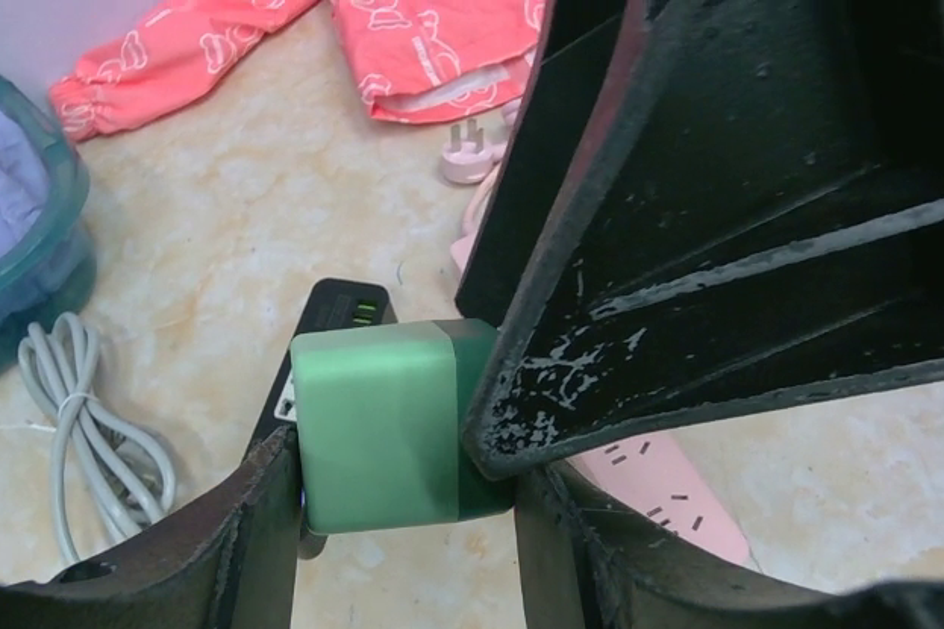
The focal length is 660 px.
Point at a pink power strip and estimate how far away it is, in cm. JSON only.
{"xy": [638, 469], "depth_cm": 31.7}
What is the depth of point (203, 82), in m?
0.537
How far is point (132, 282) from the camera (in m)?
0.458
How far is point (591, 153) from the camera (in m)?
0.086
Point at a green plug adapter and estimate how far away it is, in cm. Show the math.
Position in the image: (384, 378)
Endpoints: (391, 324), (411, 525)
Size in pixels = √((411 − 391)² + (525 − 324)²) = 202 px
True size ≈ 4.2 cm
Depth = focal length × true size / size in pixels = 660 × 4.2 / 202 = 13.7 cm
